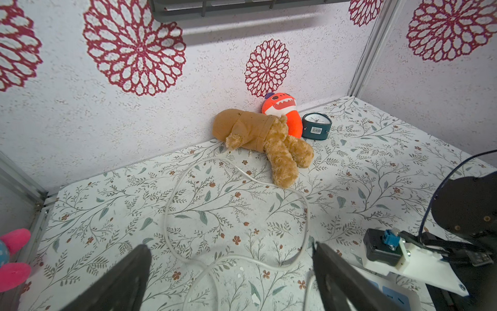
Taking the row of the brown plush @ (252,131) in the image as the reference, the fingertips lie below it.
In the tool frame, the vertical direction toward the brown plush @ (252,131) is down.
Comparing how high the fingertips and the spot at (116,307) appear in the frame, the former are higher.
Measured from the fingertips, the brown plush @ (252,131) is 0.39 metres away.
